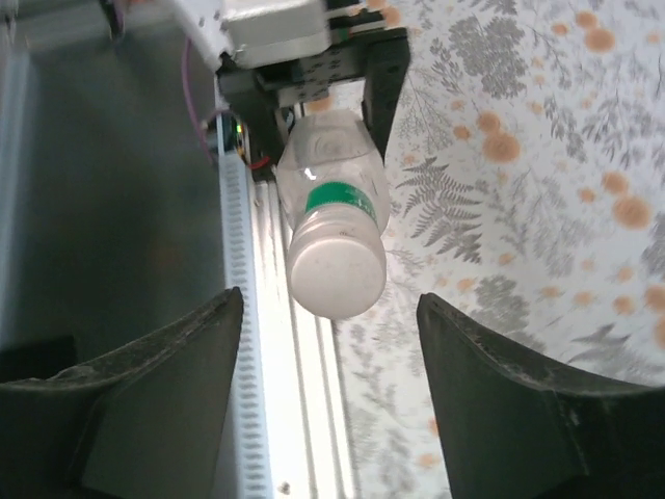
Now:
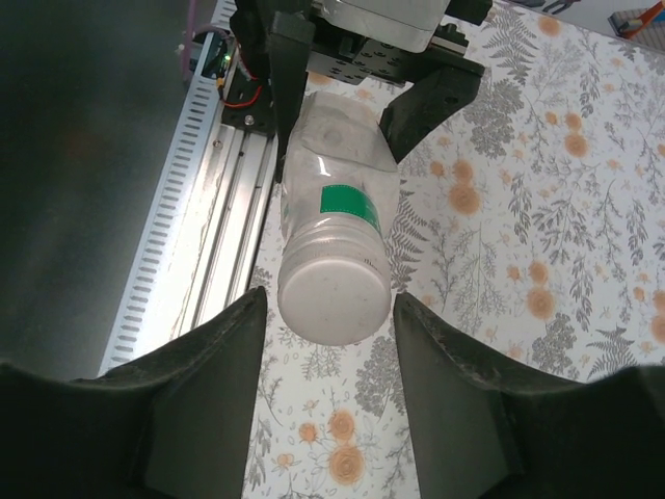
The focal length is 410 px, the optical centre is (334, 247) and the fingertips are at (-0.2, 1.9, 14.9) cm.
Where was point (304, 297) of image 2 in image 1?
[307, 282]
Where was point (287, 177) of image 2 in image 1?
[285, 199]
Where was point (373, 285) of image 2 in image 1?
[359, 251]
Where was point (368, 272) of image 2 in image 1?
[349, 242]
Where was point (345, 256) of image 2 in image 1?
[324, 236]
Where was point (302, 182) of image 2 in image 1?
[294, 197]
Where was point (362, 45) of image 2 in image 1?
[300, 66]
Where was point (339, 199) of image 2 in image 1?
[320, 195]
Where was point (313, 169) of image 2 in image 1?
[299, 183]
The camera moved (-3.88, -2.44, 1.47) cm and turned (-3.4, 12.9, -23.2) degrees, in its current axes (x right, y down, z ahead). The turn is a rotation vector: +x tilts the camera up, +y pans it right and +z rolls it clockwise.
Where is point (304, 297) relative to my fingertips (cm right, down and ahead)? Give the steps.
Same point in image 1: (307, 282)
Lens distortion: small
Without the rotation = (307, 282) rotated by (3.4, -12.9, 23.2) degrees = (207, 226)
Parallax in x = 207 - 304 = -97 px
Pixels from centre = 207 - 334 = -127 px
Depth = (focal length * move right - pixels from centre * move ahead) / parallax = (410 * (-3.88) - (-127) * 1.47) / (-97) = (-1590.8 - (-186.69)) / (-97) = -1404.11 / (-97) = 14.5 cm
Right of the camera = (x - centre x) * depth / focal length = (304 - 334) * 14.5 / 410 = -1.1 cm
Down from the camera = (y - centre y) * depth / focal length = (297 - 247) * 14.5 / 410 = 1.8 cm
Offset = (right, down, depth) - fingertips = (-1.1, 1.8, 14.5) - (-0.2, 1.9, 14.9) = (-0.9, -0.1, -0.4) cm
Would the fingertips close on that exact spot? yes
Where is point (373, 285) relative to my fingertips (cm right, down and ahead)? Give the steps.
Same point in image 1: (359, 251)
Lens distortion: small
Without the rotation = (359, 251) rotated by (3.4, -12.9, 23.2) degrees = (270, 218)
Parallax in x = 270 - 373 = -103 px
Pixels from centre = 270 - 334 = -64 px
Depth = (focal length * move right - pixels from centre * move ahead) / parallax = (410 * (-3.88) - (-64) * 1.47) / (-103) = (-1590.8 - (-94.08)) / (-103) = -1496.72 / (-103) = 14.5 cm
Right of the camera = (x - centre x) * depth / focal length = (373 - 334) * 14.5 / 410 = 1.4 cm
Down from the camera = (y - centre y) * depth / focal length = (285 - 247) * 14.5 / 410 = 1.3 cm
Offset = (right, down, depth) - fingertips = (1.4, 1.3, 14.5) - (-0.2, 1.9, 14.9) = (1.6, -0.6, -0.4) cm
Would the fingertips close on that exact spot? yes
